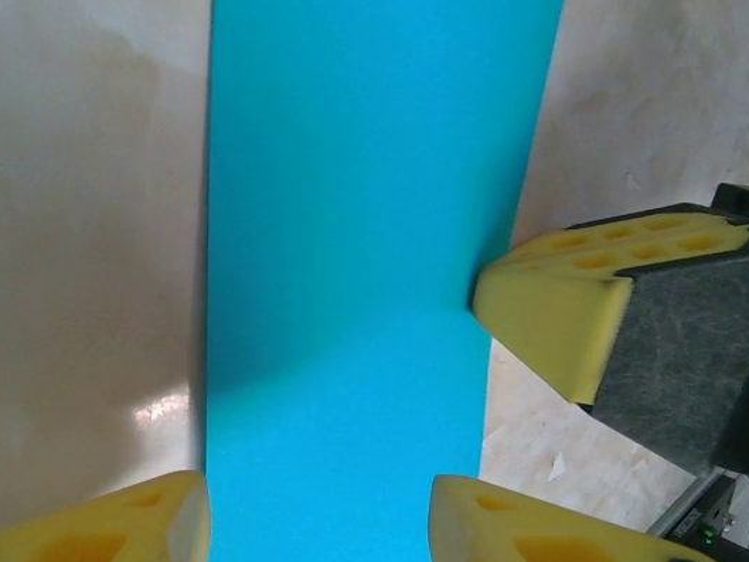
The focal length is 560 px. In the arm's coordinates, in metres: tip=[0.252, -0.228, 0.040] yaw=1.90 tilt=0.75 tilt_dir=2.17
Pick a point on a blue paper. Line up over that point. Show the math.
Blue paper: at (378, 77)
Going straight down, the gripper lands at: (230, 438)
Offset right in the image ≈ 0.037 m
Offset up in the image ≈ 0.072 m
Image right, in the arm's axes = (cos(yaw), sin(yaw)) = (cos(1.90), sin(1.90)) = (-0.323, 0.946)
Image up, in the arm's axes = (-sin(yaw), cos(yaw)) = (-0.946, -0.323)
Move = offset right * image right + offset up * image up = 0.037 * (-0.323, 0.946) + 0.072 * (-0.946, -0.323) = (-0.080, 0.012) m
Goal = tip + move = (0.252, -0.228) + (-0.080, 0.012) = (0.172, -0.216) m
Distance to move = sqrt((-0.080)^2 + 0.012^2) = 0.081 m
Lined up to begin with (within 0.02 m)? 0.081 >= 0.02, so no
